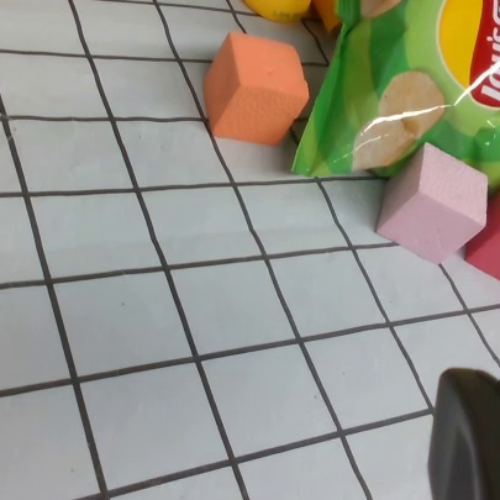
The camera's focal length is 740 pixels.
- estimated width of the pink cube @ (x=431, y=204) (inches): 2
